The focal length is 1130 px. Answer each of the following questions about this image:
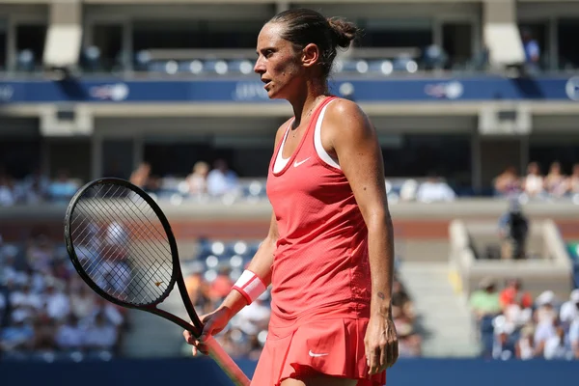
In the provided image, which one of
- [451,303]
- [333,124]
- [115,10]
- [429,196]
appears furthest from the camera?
[115,10]

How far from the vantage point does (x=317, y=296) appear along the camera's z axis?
3.72 meters

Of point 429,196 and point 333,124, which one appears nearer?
point 333,124

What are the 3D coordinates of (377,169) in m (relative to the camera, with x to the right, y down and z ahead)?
(0.29, -0.08, 3.67)

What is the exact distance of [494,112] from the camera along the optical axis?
71.7ft

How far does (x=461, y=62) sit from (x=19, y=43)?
9281mm

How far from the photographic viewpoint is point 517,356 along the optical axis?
477 inches

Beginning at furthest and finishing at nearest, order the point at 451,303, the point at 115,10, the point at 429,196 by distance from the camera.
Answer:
the point at 115,10
the point at 429,196
the point at 451,303

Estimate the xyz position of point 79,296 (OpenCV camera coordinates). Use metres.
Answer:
(-2.48, 1.22, 13.28)

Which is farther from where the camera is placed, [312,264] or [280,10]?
[280,10]

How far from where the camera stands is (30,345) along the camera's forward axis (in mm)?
12391

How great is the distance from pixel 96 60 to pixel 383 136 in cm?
606

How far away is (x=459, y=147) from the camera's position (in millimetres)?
23641

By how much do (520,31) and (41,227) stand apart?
442 inches

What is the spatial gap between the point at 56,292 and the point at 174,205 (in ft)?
19.6

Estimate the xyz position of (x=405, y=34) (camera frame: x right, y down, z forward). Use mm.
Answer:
(2477, -3381, 23969)

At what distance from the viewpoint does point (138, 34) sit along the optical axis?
24156mm

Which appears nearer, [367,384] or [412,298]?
[367,384]

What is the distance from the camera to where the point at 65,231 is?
3.84m

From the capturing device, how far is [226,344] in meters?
12.2

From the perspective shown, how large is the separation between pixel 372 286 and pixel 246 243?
14.7m

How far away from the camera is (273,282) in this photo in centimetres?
391

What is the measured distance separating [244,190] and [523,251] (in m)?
5.66
